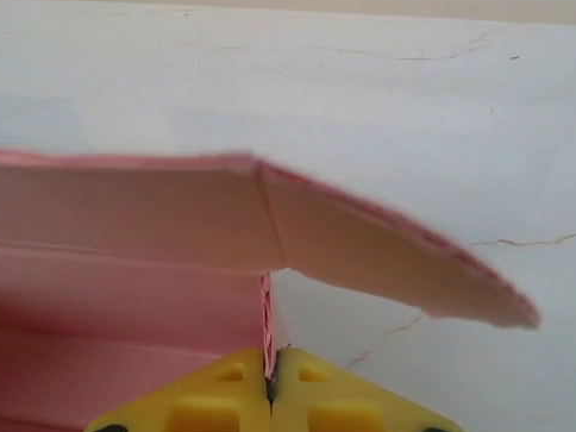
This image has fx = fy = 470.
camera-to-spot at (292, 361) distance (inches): 3
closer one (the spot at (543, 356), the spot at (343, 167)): spot at (543, 356)
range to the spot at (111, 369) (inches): 7
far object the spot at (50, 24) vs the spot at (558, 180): spot at (50, 24)
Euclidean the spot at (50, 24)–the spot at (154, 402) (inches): 17
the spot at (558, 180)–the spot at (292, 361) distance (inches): 9
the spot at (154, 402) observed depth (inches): 3
